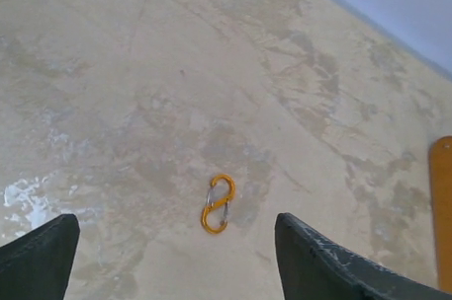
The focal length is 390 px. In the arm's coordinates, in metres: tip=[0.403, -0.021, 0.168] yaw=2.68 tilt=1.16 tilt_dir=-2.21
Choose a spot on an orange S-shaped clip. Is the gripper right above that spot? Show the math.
Orange S-shaped clip: pixel (222, 203)
Where the gripper would land: (105, 248)
Offset right in the picture: about 0.095 m
Offset up in the picture: about 0.040 m
Picture right, in the arm's axes = (cos(yaw), sin(yaw)) = (cos(2.68), sin(2.68)) = (-0.895, 0.445)
Picture up, in the arm's axes = (-sin(yaw), cos(yaw)) = (-0.445, -0.895)
Move = offset right * picture right + offset up * picture up = 0.095 * (-0.895, 0.445) + 0.040 * (-0.445, -0.895) = (-0.103, 0.006) m
Target = tip + move = (0.403, -0.021) + (-0.103, 0.006) = (0.300, -0.015) m
Distance to move = sqrt((-0.103)^2 + 0.006^2) = 0.103 m
Lined up (within 0.02 m)? 0.103 >= 0.02, so no
